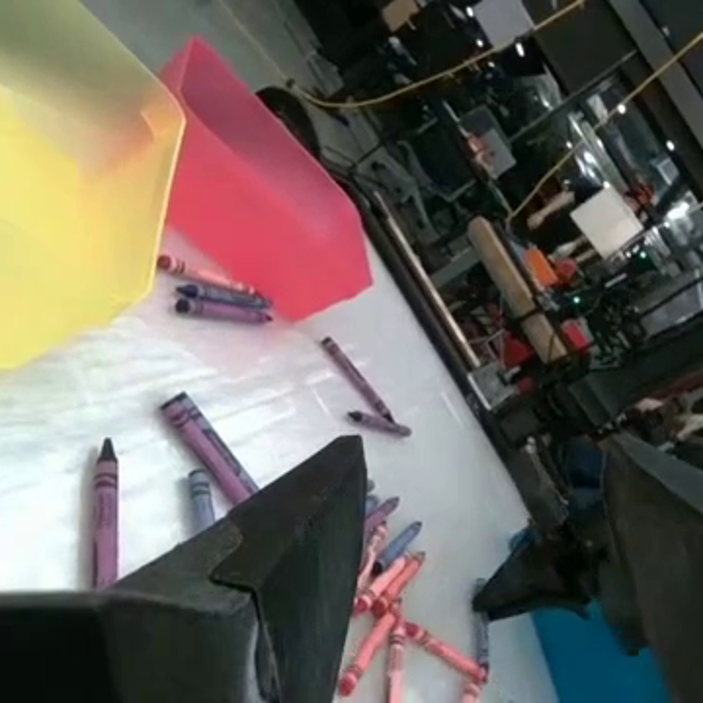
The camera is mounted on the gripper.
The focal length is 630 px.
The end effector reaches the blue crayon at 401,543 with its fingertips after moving 2.8 centimetres left, 21.6 centimetres down and 27.3 centimetres forward.
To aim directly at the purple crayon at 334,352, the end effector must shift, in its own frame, down.
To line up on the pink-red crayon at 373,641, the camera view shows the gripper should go down.
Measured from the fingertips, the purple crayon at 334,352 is 42.5 centimetres away.
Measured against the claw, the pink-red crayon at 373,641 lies left.
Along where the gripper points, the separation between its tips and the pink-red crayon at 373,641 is 17.8 centimetres.
